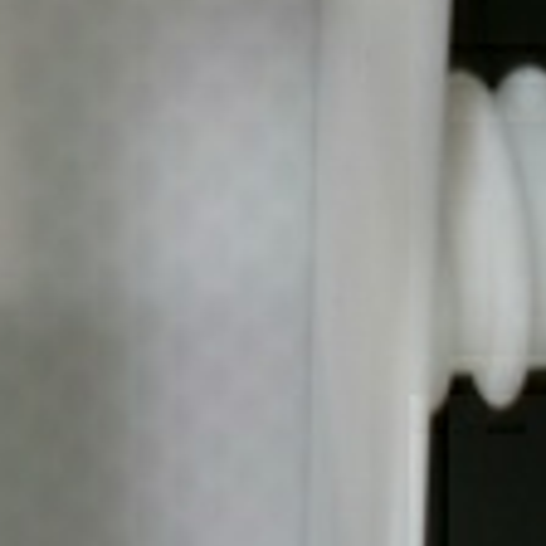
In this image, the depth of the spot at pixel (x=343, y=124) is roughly 110 mm.
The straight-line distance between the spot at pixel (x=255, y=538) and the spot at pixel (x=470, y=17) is 63 mm.
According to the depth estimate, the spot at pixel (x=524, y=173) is 95 mm from the camera.
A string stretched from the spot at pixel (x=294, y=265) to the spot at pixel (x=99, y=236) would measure 32 mm.
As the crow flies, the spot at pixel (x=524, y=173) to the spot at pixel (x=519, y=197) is 3 mm.
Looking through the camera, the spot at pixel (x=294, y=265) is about 130 mm away.
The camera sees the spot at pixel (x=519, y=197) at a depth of 93 mm.
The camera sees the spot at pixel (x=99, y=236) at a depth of 123 mm.
